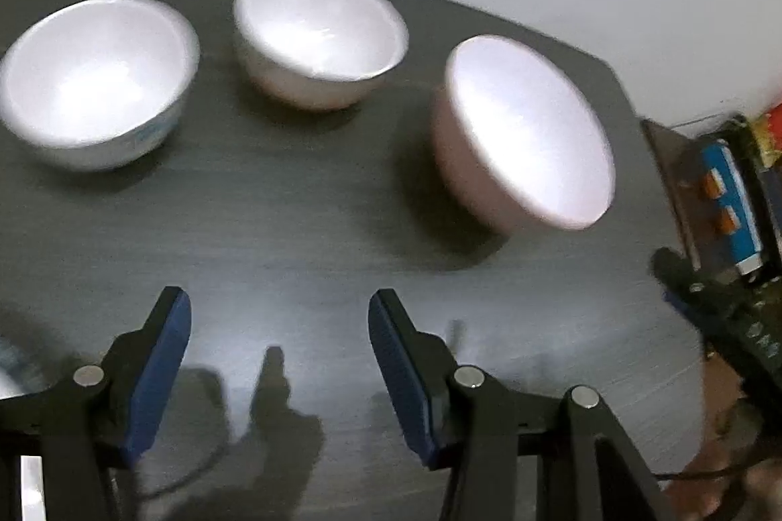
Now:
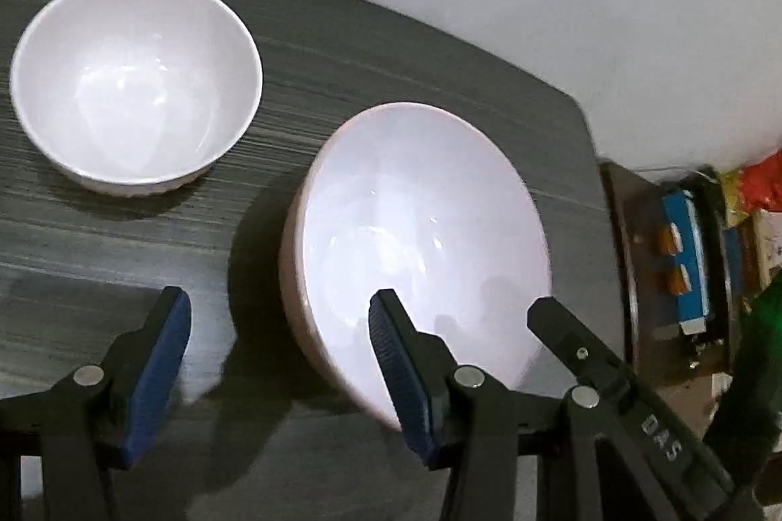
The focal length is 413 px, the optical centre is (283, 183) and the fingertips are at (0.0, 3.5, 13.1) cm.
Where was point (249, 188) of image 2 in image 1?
[386, 129]
